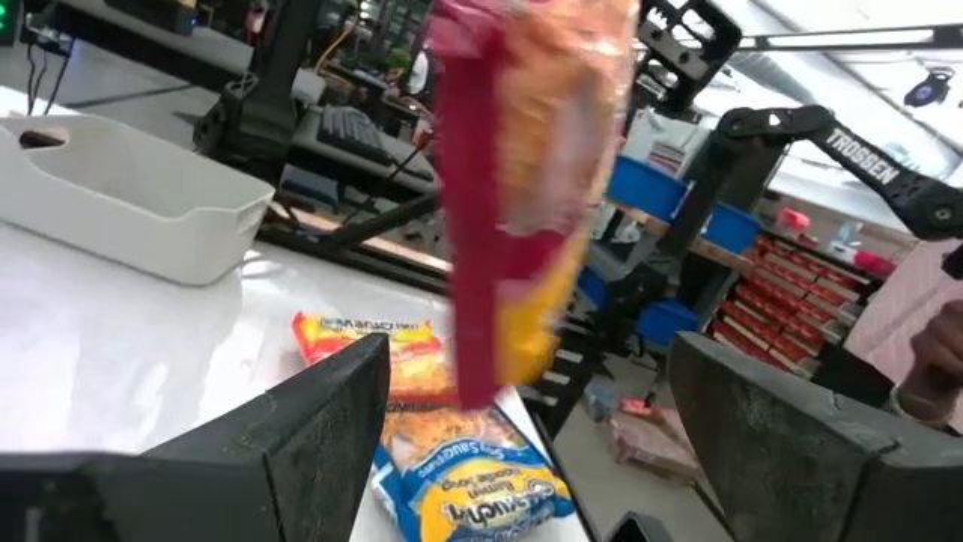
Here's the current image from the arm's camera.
how far left or right do the fingers have to go to be in line with the red-trimmed Maruchan noodle packet at (423, 381)
No need to be exact. 61 mm to the left
What's the forward offset of the red-trimmed Maruchan noodle packet at (423, 381) from the fingertips along the tool axis? No need to be exact. 247 mm
In its own camera frame, must the tool tip rise or drop to point straight at the red-trimmed Maruchan noodle packet at (423, 381)? Down
